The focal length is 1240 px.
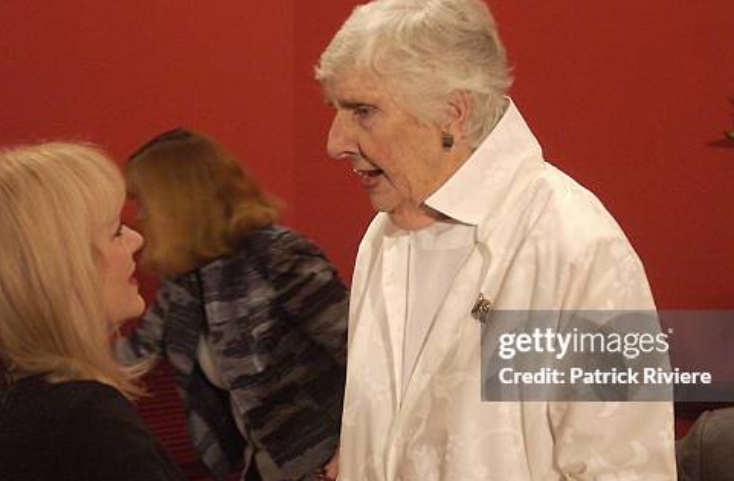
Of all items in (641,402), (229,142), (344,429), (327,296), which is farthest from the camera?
(229,142)

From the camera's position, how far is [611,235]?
4.49ft

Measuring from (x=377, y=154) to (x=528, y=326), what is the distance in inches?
11.6

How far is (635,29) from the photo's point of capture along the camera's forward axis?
2.58 metres

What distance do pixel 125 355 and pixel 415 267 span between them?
144 cm

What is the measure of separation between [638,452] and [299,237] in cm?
133

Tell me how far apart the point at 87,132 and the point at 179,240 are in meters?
0.51

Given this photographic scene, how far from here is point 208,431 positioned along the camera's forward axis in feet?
8.81

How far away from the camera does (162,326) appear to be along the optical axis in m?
2.77

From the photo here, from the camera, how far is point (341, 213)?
331cm

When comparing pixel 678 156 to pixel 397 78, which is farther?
pixel 678 156

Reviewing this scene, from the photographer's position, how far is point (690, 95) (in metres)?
2.51

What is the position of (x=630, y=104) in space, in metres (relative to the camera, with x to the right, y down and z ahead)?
(0.55, -0.29, 2.60)

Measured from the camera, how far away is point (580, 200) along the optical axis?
1.42m

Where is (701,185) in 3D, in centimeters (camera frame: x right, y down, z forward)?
(68, -11, 250)

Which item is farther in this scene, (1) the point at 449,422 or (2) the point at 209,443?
(2) the point at 209,443

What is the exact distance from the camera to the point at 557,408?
4.50 feet

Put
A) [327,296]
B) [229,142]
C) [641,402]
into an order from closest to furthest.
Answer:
1. [641,402]
2. [327,296]
3. [229,142]

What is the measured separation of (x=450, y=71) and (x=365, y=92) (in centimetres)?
11

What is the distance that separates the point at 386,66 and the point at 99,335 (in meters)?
0.48

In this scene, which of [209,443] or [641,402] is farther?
[209,443]

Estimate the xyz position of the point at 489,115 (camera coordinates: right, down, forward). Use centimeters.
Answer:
(15, -15, 152)

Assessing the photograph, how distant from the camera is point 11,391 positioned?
1.20 m
